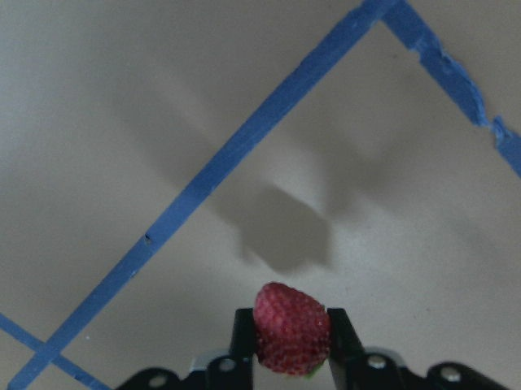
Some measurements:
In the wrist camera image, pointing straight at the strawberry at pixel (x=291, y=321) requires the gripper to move up.
